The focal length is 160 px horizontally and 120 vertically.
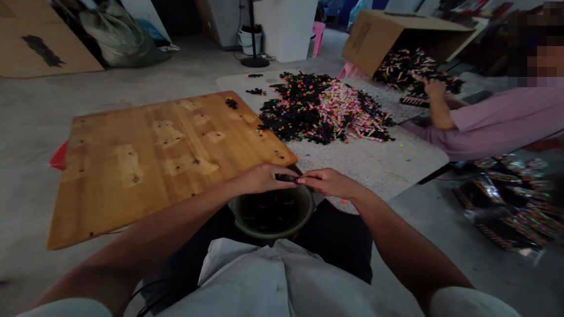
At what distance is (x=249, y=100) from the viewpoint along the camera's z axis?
0.82 m

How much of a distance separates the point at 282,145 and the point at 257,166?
11.51 inches

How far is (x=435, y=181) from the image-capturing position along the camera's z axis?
4.012 feet

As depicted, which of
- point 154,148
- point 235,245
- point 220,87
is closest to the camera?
point 235,245

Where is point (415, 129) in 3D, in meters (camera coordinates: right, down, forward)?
(0.749, -0.214, 0.858)

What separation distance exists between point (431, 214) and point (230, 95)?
1.69 metres

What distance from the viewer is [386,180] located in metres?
0.55

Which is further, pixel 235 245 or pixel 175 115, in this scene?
pixel 175 115

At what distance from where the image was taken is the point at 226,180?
0.33 m

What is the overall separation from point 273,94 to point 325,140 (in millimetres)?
483

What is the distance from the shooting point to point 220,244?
15.98 inches

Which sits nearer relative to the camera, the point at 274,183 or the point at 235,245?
the point at 274,183

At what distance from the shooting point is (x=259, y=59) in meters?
2.09

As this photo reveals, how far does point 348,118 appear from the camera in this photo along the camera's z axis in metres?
0.69

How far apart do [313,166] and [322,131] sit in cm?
22.6

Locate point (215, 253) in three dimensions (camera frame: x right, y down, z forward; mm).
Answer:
(-163, 309, 382)

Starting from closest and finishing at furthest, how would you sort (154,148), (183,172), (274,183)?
(274,183) → (183,172) → (154,148)

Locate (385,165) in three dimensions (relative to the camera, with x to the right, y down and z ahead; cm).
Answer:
(40.4, 3.5, 59.8)

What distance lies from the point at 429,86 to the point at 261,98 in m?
0.85

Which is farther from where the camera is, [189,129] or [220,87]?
[220,87]

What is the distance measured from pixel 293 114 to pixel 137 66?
2345 mm

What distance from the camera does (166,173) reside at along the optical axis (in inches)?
19.93

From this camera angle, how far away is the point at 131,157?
542 millimetres
